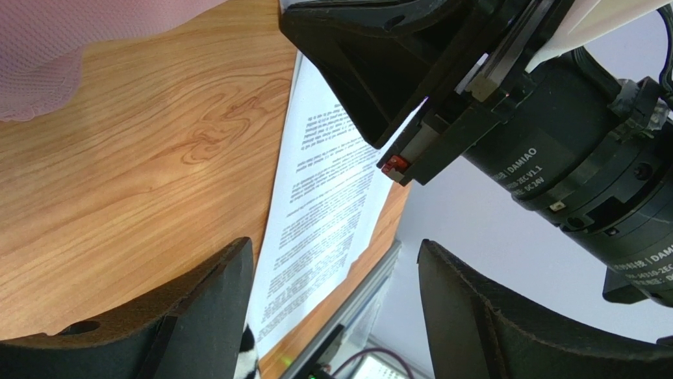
Prompt: Roughly how far is the spot at <142, 306> from the spot at <240, 9> in the actual scene? I need it in inches.
Response: I'd say 5.7 in.

Prompt: Give the depth of the spot at <483, 360> relative to the camera. I need it in inches.
Response: That's 3.2 in.

Prompt: Range to the spot at <566, 34>? I need it in inches.
Response: That's 4.4 in.

Prompt: Taking the spot at <142, 306> as the reference, how far behind it is the spot at <240, 9> in depth? I need it in inches.
Response: Estimated 4.0 in.

Prompt: Work out how far the spot at <108, 300> is from the spot at <566, 34>. I need it in inches.
Response: 8.2 in or so.

